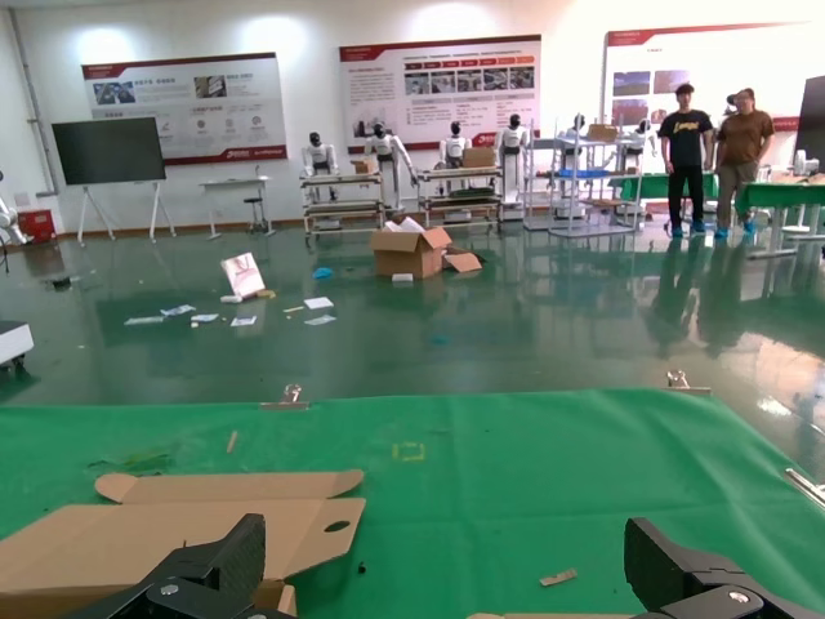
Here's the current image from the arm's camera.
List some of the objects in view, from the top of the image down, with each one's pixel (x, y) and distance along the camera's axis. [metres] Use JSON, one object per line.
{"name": "wall poster board", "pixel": [643, 71], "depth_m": 6.323}
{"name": "wall poster board", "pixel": [417, 89], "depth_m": 6.592}
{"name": "wall poster board", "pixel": [210, 110], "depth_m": 6.489}
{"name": "white humanoid robot", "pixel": [511, 141], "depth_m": 6.745}
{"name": "white humanoid robot", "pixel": [388, 148], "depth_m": 6.815}
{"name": "white humanoid robot", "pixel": [451, 148], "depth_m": 6.682}
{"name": "black television screen", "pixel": [128, 150], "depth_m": 6.257}
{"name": "white humanoid robot", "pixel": [319, 157], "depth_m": 6.827}
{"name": "white desk", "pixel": [259, 182], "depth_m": 6.825}
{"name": "metal cart", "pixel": [459, 195], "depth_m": 6.758}
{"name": "metal cart", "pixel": [320, 218], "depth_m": 6.844}
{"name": "open brown cardboard box", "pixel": [419, 254], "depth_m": 4.304}
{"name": "white paper sheet", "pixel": [322, 302], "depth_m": 4.191}
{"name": "open brown cardboard box", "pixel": [72, 557], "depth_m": 0.431}

